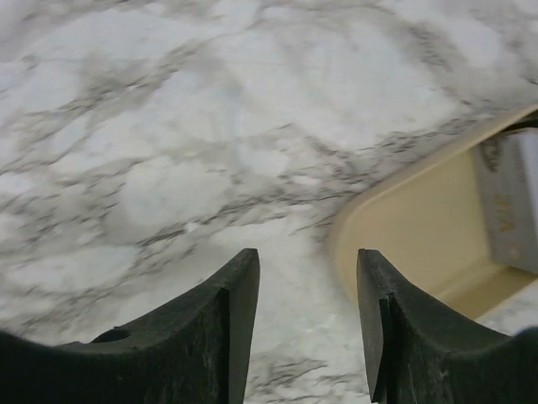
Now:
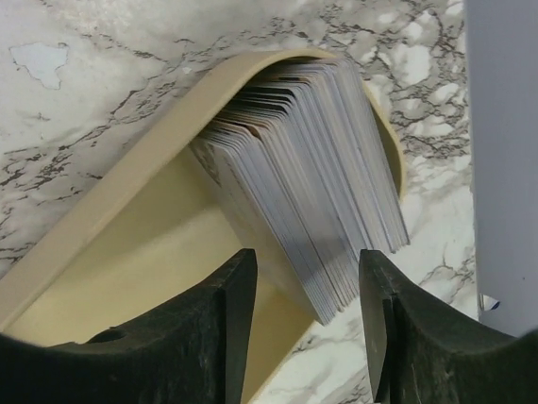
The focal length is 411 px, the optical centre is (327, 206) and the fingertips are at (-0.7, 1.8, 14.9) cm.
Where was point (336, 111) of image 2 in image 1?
out of view
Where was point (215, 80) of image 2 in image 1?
[495, 122]
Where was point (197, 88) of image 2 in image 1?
[484, 125]
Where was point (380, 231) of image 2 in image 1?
out of view
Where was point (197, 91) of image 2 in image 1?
[484, 126]
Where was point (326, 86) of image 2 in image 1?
out of view
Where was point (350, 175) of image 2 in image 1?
out of view
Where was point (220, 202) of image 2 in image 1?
[483, 188]
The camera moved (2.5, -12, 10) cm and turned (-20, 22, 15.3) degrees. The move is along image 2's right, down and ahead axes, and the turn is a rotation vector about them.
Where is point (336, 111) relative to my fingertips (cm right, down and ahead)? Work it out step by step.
In image 1: out of view, so can't triangulate
Depth by eye ~ 14.1 cm
Right of the camera = (x - centre x) * depth / focal length = (336 - 327) * 14.1 / 411 = 0.3 cm
Down from the camera = (y - centre y) * depth / focal length = (111 - 206) * 14.1 / 411 = -3.3 cm
From the fingertips = (right, down, depth) - fingertips = (0.3, -3.3, 14.1) - (-0.7, 1.8, 14.9) = (1.0, -5.1, -0.8) cm
If I closed now, would that point be between the fingertips? no
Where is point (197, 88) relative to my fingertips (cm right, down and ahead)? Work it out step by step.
In image 1: (484, 125)
Lens distortion: small
Corrected for the turn = (484, 125) rotated by (20, -22, -15.3) degrees = (281, -54)
Shift in y = -54 - 88 = -142 px
Pixels from centre = -54 - 206 = -260 px
Depth = (focal length * move down - pixels from centre * move ahead) / shift = (411 * (-12) - (-260) * 10) / (-142) = (-4932 - (-2600)) / (-142) = -2332 / (-142) = 16.4 cm
Right of the camera = (x - centre x) * depth / focal length = (197 - 327) * 16.4 / 411 = -5.2 cm
Down from the camera = (y - centre y) * depth / focal length = (88 - 206) * 16.4 / 411 = -4.7 cm
From the fingertips = (right, down, depth) - fingertips = (-5.2, -4.7, 16.4) - (-0.7, 1.8, 14.9) = (-4.5, -6.5, 1.5) cm
If I closed now, would that point be between the fingertips? no
